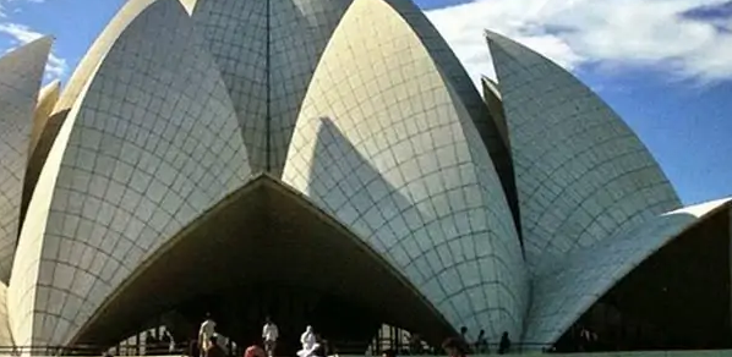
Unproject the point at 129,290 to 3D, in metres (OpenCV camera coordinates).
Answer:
(-5.81, 2.76, 25.54)

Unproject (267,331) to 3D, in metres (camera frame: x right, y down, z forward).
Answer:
(-2.03, 3.16, 21.63)

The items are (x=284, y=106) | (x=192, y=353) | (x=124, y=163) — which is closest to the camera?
(x=192, y=353)

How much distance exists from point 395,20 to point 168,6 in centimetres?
671

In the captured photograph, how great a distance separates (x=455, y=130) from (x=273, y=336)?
8880mm

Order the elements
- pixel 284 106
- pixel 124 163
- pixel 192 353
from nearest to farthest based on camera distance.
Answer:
pixel 192 353 → pixel 124 163 → pixel 284 106

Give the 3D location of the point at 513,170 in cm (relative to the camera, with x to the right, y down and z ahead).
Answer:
(435, -24, 3191)

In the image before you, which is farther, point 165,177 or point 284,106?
point 284,106

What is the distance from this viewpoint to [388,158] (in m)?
28.1

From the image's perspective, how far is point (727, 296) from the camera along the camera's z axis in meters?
30.7

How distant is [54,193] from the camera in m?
25.6

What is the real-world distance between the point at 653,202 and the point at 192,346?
15.3 metres

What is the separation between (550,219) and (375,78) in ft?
20.6

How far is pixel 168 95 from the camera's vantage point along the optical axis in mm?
28793

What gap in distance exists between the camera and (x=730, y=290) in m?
30.5

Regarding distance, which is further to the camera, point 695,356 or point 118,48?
point 118,48

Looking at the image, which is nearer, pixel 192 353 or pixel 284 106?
pixel 192 353

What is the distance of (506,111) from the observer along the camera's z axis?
106 ft

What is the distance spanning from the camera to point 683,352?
78.7 ft

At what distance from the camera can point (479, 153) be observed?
2800cm

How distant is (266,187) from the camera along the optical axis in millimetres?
24579

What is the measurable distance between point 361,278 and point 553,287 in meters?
5.15

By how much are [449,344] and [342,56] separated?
19778 mm
